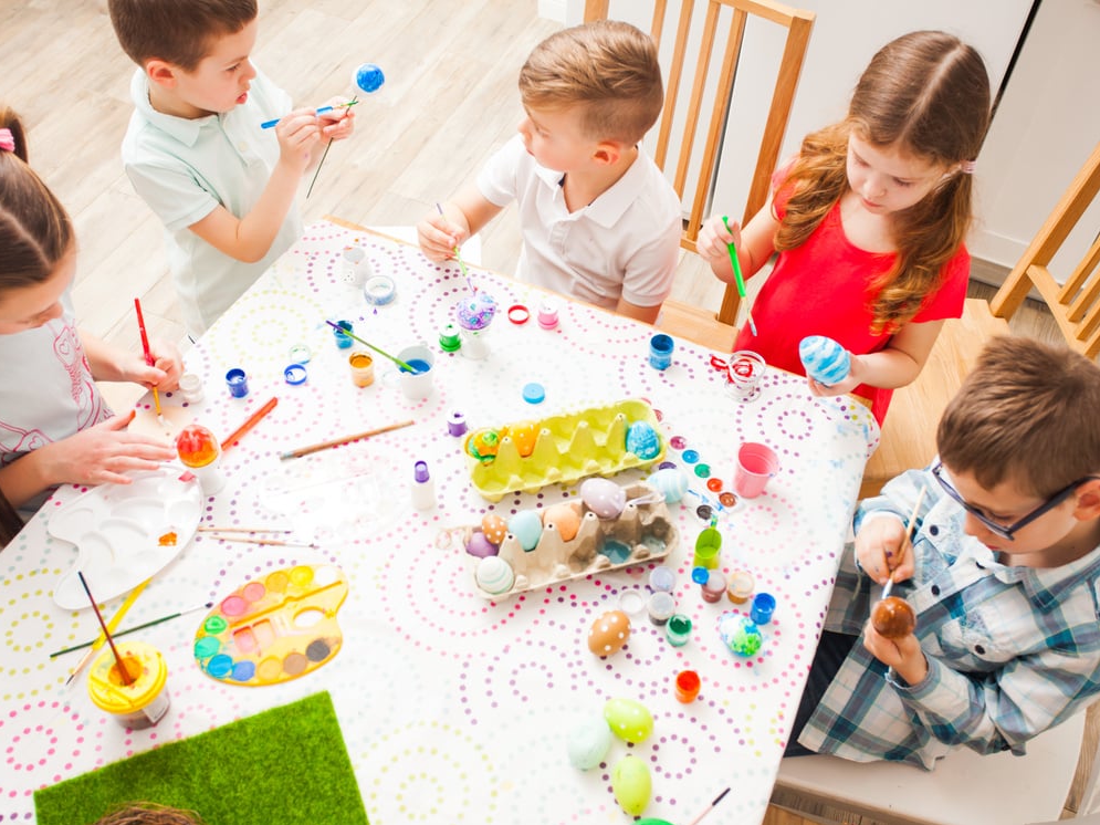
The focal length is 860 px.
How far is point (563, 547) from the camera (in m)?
1.199
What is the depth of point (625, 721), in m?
1.047
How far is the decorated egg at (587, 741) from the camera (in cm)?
102.5
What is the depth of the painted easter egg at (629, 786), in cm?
100.1
